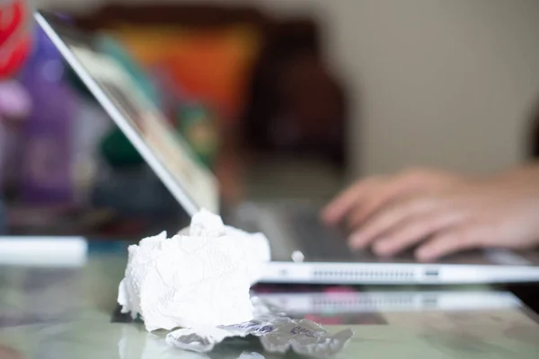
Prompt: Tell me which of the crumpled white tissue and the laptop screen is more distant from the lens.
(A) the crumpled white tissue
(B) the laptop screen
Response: B

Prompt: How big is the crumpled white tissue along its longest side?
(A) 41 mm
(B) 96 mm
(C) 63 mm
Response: B

